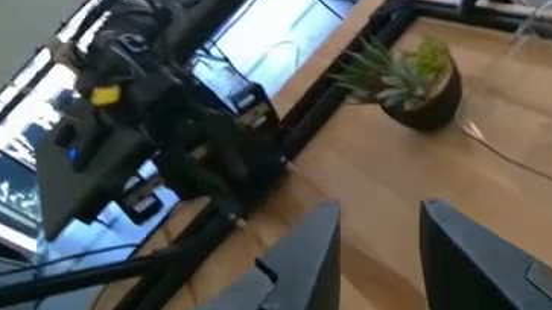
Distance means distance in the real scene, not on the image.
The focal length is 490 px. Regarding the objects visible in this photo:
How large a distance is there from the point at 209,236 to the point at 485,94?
439 millimetres

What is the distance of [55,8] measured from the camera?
315.1 centimetres

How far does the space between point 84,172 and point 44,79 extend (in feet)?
8.086

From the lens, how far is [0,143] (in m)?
3.421

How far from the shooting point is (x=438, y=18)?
710 millimetres

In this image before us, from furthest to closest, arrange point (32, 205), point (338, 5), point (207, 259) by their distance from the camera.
1. point (32, 205)
2. point (338, 5)
3. point (207, 259)

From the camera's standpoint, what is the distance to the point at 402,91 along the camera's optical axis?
0.531m

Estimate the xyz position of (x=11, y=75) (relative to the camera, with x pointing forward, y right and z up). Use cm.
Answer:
(322.5, -161.1, 49.7)

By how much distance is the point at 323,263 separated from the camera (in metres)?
0.074

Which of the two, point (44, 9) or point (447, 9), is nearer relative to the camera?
point (447, 9)

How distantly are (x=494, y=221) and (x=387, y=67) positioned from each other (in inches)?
8.28

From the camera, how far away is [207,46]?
3.779 feet

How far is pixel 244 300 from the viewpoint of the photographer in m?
0.064

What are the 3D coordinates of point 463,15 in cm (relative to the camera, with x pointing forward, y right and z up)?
(65.2, 26.1, 19.4)

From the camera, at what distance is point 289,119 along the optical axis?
798 millimetres

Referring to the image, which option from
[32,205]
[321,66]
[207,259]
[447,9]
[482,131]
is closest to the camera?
[482,131]

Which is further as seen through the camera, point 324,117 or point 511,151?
point 324,117

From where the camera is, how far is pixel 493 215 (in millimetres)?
465

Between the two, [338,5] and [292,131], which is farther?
[338,5]

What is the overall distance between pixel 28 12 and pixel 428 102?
10.368 feet

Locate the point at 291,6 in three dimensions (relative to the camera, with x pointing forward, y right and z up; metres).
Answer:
(3.443, 0.117, 1.045)

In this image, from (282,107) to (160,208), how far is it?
379 mm

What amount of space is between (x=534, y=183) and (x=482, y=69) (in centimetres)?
19.3
